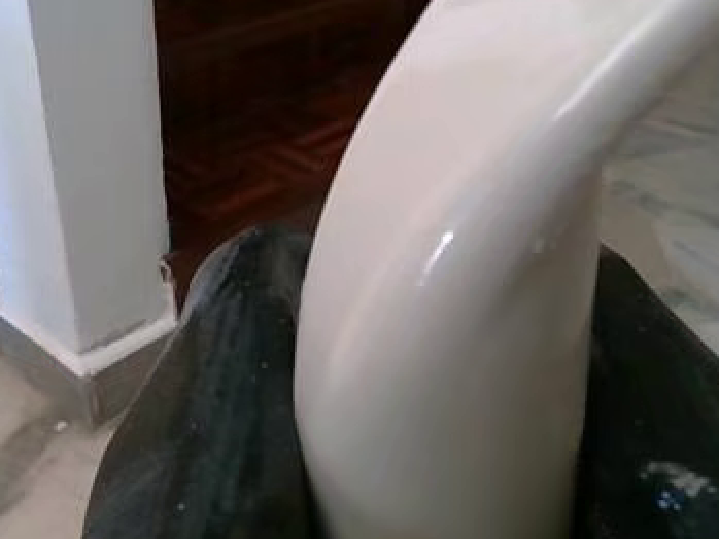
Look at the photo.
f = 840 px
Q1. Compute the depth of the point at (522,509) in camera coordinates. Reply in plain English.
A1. Looking through the camera, the point at (522,509) is about 2.3 in away.

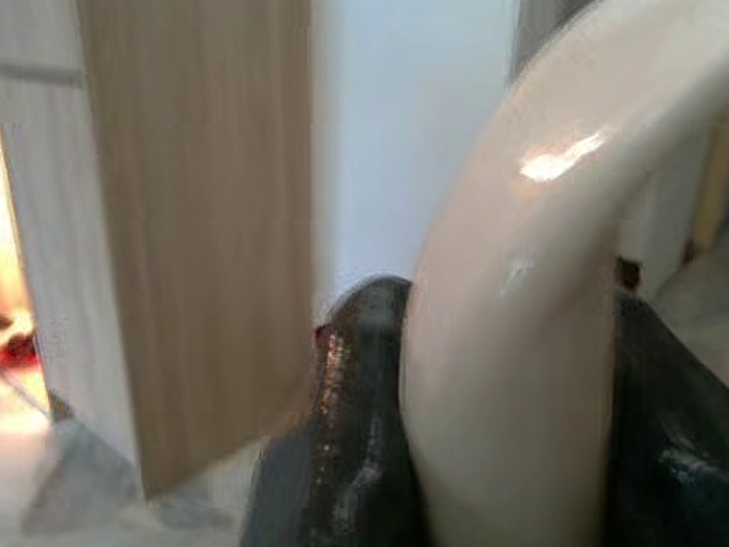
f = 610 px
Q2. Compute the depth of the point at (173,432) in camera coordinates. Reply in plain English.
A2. Looking through the camera, the point at (173,432) is about 44.6 in away.

